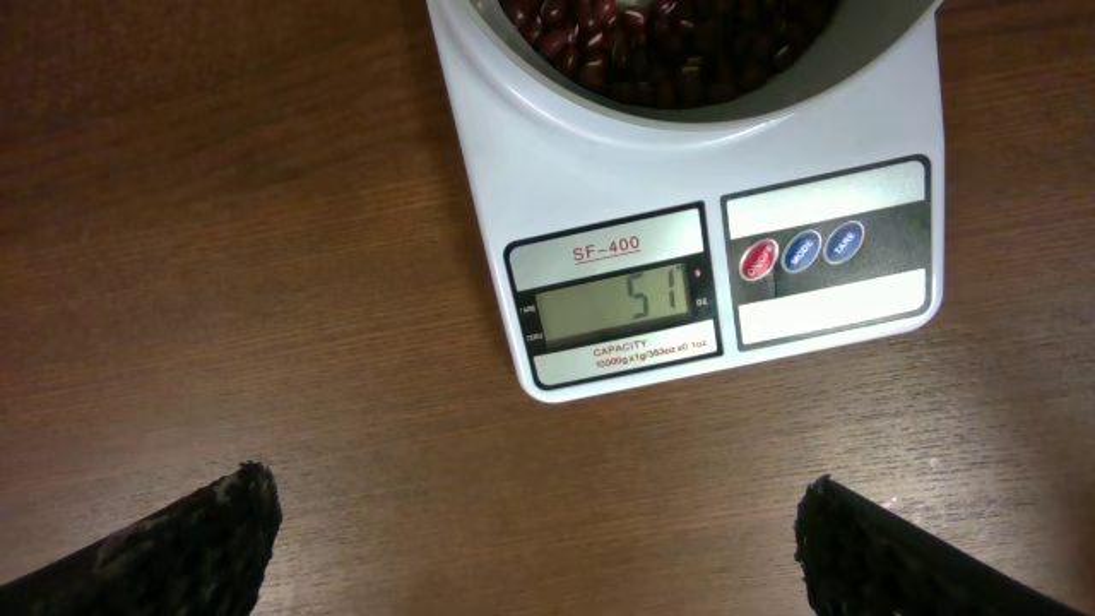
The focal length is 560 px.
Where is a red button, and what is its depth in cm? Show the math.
Position in the image: (762, 255)
Opposite edges: (739, 273), (779, 247)
Apparent size = sqrt((779 - 739)^2 + (273 - 247)^2) = 48 px
Actual size ≈ 1.6 cm
Distance = focal length * actual size / apparent size = 560 * 1.6 / 48 = 18.7 cm
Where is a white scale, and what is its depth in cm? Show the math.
Position in the image: (709, 247)
Opposite edges: (474, 201), (943, 201)
Apparent size = 943 - 474 = 469 px
Actual size ≈ 15.5 cm
Distance = focal length * actual size / apparent size = 560 * 15.5 / 469 = 18.5 cm
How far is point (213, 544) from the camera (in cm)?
7.6
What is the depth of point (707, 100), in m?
0.185
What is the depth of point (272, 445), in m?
0.226
